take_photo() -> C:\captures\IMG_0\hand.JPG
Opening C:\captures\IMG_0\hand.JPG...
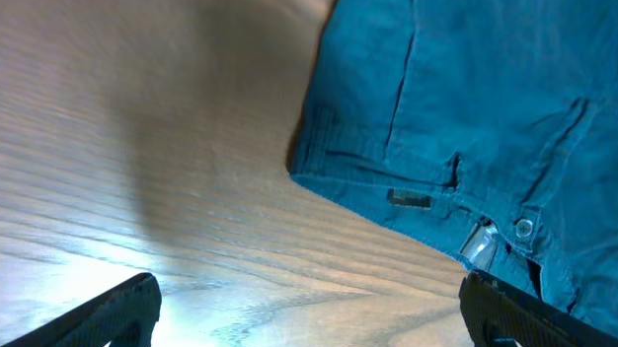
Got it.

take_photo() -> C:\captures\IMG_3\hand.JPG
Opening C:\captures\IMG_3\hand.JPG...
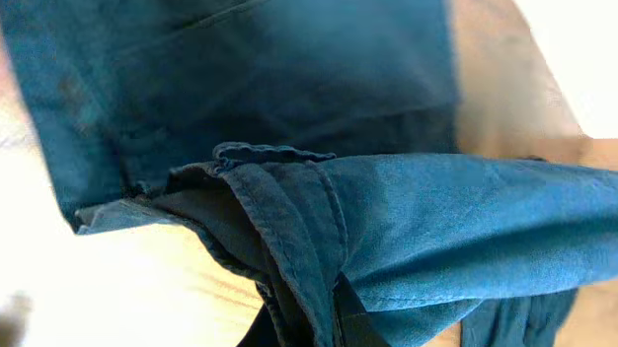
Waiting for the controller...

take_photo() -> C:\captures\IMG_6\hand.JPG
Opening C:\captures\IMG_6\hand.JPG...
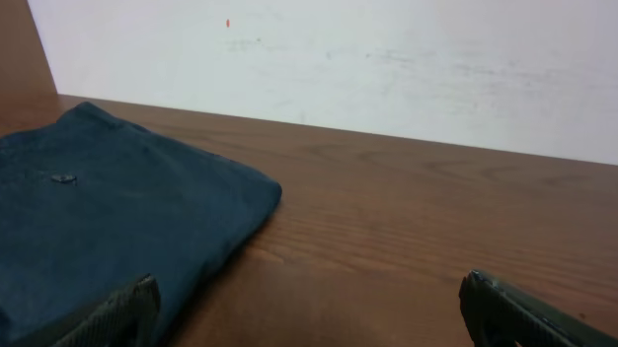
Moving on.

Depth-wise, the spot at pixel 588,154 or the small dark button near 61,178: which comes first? small dark button near 61,178
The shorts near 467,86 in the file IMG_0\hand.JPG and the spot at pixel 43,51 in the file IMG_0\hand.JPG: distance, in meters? 0.295
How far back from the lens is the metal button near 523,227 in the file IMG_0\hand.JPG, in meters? 0.282
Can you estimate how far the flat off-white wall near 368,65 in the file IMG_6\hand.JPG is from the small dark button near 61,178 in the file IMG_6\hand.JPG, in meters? 0.462
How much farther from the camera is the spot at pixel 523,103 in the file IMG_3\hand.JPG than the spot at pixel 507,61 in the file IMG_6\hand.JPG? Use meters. 0.106
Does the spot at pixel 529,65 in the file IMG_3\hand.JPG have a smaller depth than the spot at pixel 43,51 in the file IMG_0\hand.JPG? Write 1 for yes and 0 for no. 0
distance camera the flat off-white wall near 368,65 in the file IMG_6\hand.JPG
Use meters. 0.550
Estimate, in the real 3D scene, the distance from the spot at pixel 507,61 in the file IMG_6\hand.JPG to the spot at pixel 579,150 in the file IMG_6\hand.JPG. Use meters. 0.228
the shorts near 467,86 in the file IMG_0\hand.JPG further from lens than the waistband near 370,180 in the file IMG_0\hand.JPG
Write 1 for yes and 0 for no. 1
